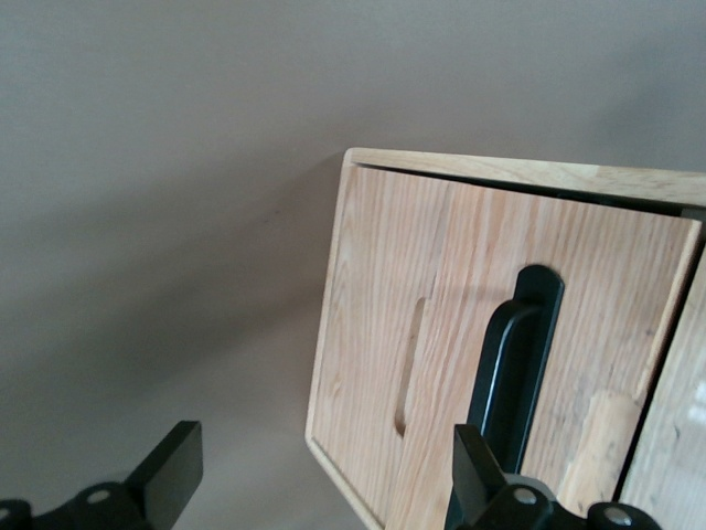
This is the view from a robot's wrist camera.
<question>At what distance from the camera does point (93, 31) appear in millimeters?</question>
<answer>In this image, the depth of point (93, 31) is roughly 303 millimeters.</answer>
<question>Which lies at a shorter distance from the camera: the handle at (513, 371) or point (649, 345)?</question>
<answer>Of the handle at (513, 371) and point (649, 345), the camera is closer to point (649, 345).</answer>
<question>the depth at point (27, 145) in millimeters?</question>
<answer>Point (27, 145) has a depth from the camera of 299 millimeters.</answer>
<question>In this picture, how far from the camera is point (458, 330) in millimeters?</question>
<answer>The range from the camera to point (458, 330) is 304 millimeters.</answer>
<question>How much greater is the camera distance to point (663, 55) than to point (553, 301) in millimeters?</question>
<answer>How much farther point (663, 55) is than point (553, 301) from the camera: 495 millimeters.</answer>
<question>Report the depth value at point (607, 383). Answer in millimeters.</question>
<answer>The z-distance from the camera to point (607, 383) is 218 millimeters.</answer>
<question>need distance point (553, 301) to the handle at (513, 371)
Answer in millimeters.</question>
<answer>The handle at (513, 371) lies at a distance from point (553, 301) of about 46 millimeters.</answer>
